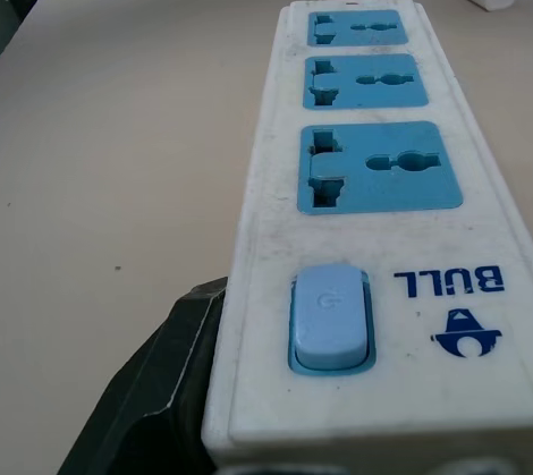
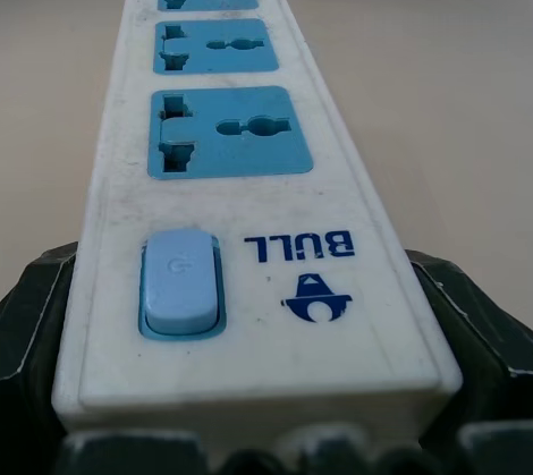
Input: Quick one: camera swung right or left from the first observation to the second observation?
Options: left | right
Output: right
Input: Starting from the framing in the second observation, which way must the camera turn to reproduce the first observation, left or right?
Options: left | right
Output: left
